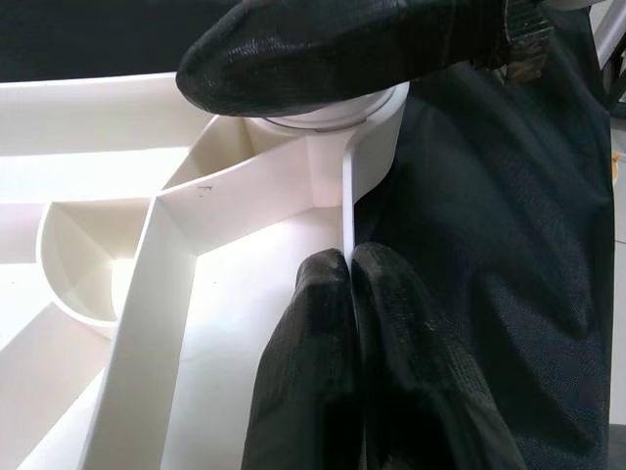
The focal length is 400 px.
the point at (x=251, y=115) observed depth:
11.3 centimetres.
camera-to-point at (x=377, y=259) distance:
8.2 centimetres.
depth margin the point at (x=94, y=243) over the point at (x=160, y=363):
2.8 centimetres.
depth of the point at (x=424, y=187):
18.3 centimetres.
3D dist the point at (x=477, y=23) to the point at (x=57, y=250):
14.8 centimetres.
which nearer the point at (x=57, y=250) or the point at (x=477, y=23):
The point at (x=477, y=23).
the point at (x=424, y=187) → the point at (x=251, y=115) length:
9.8 centimetres.
